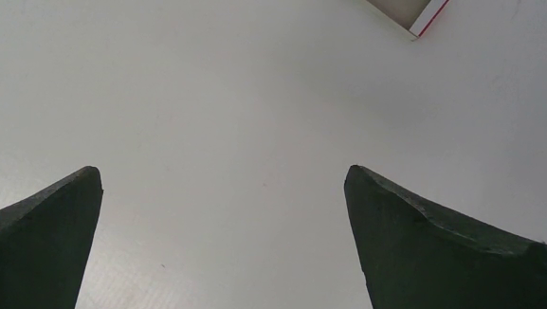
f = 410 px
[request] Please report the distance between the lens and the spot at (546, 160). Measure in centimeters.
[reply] 31.5 centimeters
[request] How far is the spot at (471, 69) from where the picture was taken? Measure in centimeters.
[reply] 30.8 centimeters
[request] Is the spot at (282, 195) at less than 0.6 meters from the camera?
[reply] yep
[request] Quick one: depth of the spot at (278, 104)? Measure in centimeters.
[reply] 29.9 centimeters
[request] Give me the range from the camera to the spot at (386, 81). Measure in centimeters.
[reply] 30.4 centimeters
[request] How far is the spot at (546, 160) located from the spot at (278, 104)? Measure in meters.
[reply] 0.196 meters
